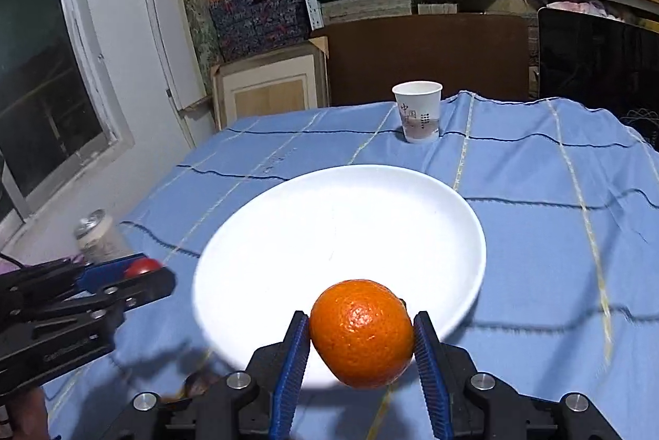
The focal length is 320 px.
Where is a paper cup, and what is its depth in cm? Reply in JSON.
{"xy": [417, 99], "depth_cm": 41.4}
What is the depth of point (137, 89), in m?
1.072
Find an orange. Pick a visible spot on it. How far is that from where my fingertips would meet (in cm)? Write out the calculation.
Where the fingertips would meet: at (365, 327), depth ≈ 12.9 cm
Orange: at (361, 329), depth ≈ 10.8 cm
Forward = object depth - fingertip depth = 10.8 - 12.9 = -2.1 cm
Right of the fingertips ≈ -0.1 cm
Down from the fingertips ≈ -0.5 cm
Straight-line distance = sqrt(forward^2 + right^2 + down^2) = sqrt((-2.1)^2 + (-0.1)^2 + (-0.5)^2) = 2.2 cm
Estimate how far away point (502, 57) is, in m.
1.009
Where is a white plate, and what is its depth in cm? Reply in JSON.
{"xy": [393, 227], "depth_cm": 31.9}
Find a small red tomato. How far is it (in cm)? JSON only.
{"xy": [143, 265], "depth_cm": 17.9}
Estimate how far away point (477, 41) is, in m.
1.008
